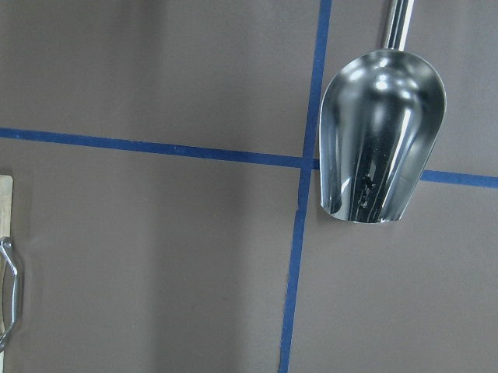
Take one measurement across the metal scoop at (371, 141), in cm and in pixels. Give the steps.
True span ~ 16.8 cm
Opposite edges: (346, 219), (406, 39)
Apparent span = sqrt((406 - 346)**2 + (219 - 39)**2) = 190 px
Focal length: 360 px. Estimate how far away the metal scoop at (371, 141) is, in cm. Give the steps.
Depth = focal length * true span / apparent span = 360 * 16.8 / 190 = 31.8 cm
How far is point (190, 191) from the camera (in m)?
0.348
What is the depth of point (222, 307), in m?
0.351
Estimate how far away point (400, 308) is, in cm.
33.6
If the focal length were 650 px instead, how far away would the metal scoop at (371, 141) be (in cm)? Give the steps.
Depth = focal length * true span / apparent span = 650 * 16.8 / 190 = 57.5 cm
